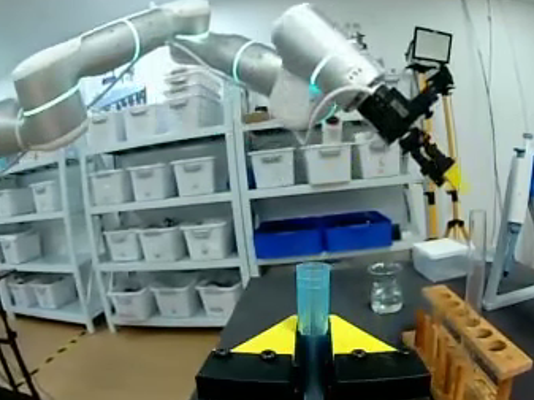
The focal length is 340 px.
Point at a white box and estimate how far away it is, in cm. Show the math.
Position in the image: (328, 161)
Edges: (307, 165), (350, 162)
Span in pixels = √((350 − 307)² + (165 − 162)²) = 43 px
Actual span ≈ 25.3 cm
Distance from the camera = focal length × actual span / span in pixels = 340 × 25.3 / 43 = 200.0 cm
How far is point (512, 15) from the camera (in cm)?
251.3
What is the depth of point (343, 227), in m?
2.007
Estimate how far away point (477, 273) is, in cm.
33.2
